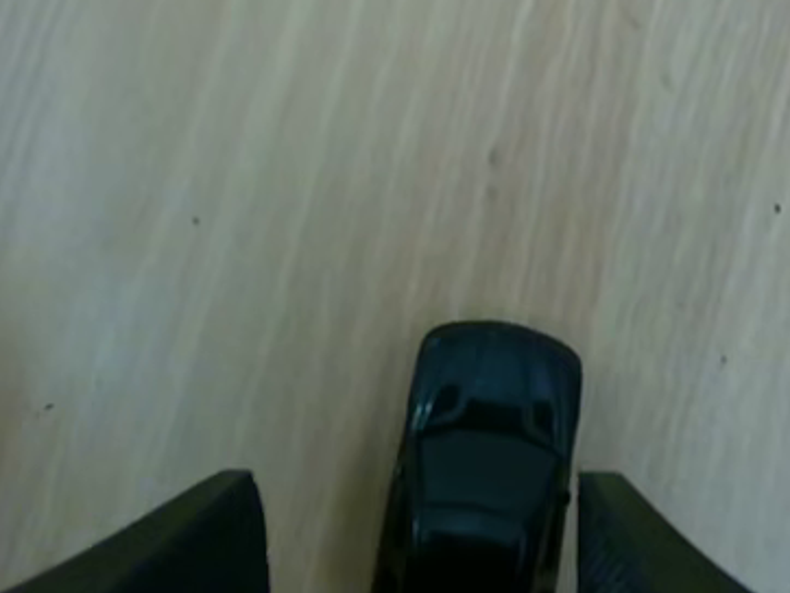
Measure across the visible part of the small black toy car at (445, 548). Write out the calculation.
Actual span ≈ 2.7 cm
Endpoints: (381, 539), (558, 566)
Span in pixels = √((558 − 381)² + (566 − 539)²) = 179 px
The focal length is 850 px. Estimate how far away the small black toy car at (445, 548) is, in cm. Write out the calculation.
Depth = focal length × actual span ÷ span in pixels = 850 × 2.7 ÷ 179 = 12.8 cm
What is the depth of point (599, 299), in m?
0.151
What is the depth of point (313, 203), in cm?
15.1
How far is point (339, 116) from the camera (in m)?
0.154
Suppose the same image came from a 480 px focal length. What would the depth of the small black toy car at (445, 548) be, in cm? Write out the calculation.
Depth = focal length × actual span ÷ span in pixels = 480 × 2.7 ÷ 179 = 7.2 cm
